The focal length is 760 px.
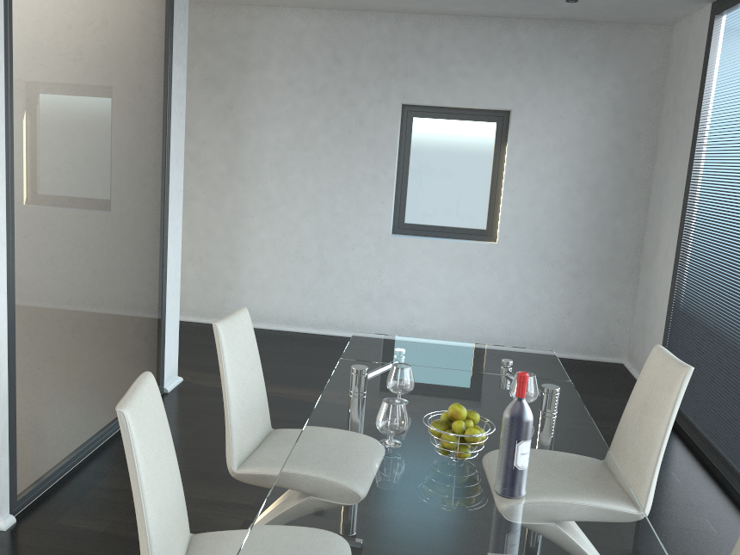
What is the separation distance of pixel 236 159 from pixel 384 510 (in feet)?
16.6

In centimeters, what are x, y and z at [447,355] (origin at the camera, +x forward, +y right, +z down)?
(332, 33, 34)

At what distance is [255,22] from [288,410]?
3.37 m

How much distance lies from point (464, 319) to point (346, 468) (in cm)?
453

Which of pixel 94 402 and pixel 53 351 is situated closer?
pixel 53 351

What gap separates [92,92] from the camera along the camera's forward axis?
3.50 metres

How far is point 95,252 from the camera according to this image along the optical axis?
12.0 feet

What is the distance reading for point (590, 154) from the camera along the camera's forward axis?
20.3ft

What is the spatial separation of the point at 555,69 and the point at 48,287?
440 cm

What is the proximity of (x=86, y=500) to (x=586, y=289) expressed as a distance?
4402 mm

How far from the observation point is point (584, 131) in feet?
20.3

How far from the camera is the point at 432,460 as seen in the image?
2.16 meters

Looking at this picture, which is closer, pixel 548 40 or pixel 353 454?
pixel 353 454

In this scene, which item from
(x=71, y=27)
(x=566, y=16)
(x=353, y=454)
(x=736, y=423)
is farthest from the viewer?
(x=566, y=16)

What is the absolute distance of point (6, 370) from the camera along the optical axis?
9.69ft

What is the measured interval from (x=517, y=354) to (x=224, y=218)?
3.78 meters

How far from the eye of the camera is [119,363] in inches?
160

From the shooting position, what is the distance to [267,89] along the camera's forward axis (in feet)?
20.9

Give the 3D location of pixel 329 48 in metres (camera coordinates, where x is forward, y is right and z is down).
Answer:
(6.27, -0.34, -1.87)

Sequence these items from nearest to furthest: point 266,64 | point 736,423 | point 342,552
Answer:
point 342,552 < point 736,423 < point 266,64

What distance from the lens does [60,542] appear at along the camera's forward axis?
2939 mm

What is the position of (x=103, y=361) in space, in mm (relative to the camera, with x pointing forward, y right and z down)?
(3864, -1365, 432)

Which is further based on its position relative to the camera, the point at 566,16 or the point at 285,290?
the point at 285,290
